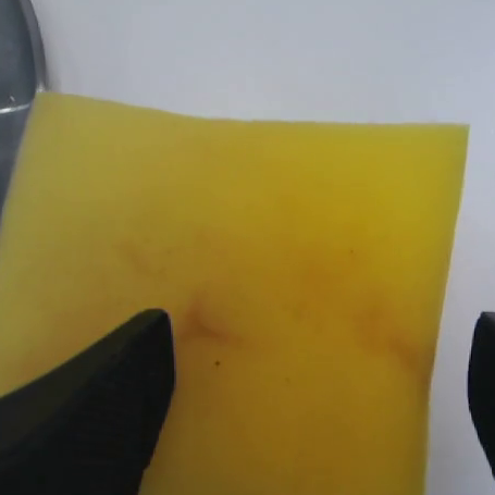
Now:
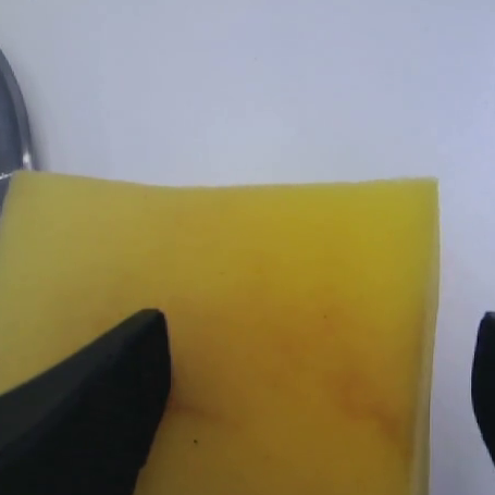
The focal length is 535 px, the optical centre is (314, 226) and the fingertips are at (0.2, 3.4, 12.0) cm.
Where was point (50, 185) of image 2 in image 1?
[73, 109]
